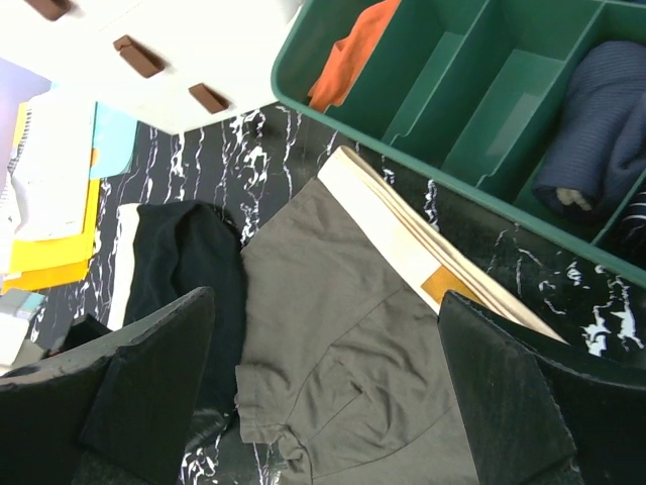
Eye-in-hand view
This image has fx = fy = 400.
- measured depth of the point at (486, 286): 10.4in
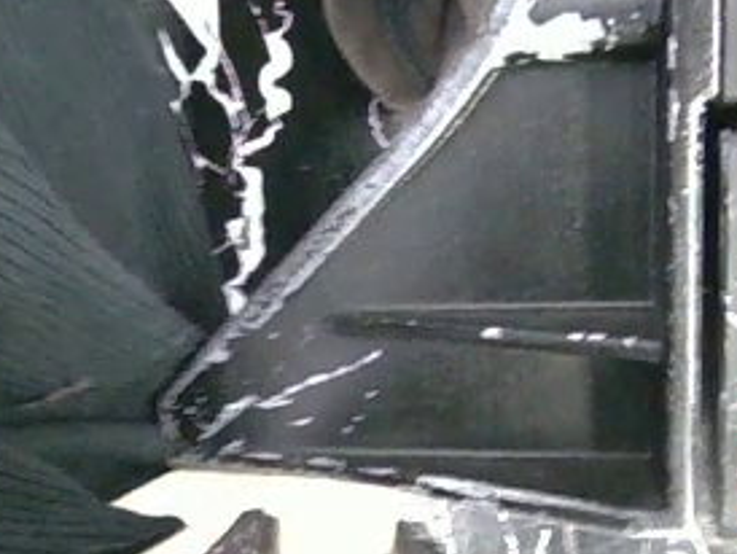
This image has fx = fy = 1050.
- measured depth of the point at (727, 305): 4.6in
